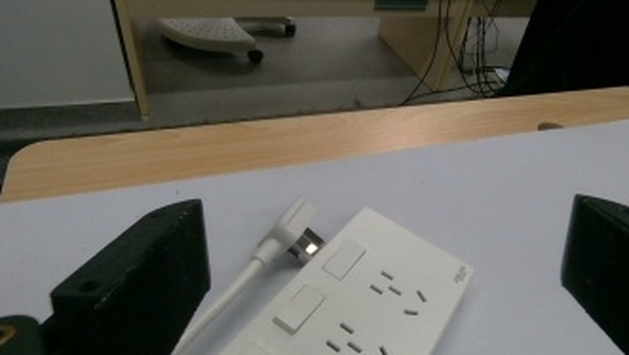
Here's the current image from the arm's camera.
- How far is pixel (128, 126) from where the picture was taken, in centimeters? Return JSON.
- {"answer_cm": 138.6}
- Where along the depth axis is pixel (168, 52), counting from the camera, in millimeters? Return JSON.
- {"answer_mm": 1792}
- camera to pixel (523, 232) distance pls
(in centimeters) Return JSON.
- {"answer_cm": 31.6}
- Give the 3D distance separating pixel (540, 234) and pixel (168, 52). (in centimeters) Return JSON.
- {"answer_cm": 176.9}
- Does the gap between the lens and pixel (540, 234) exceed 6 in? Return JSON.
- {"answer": true}
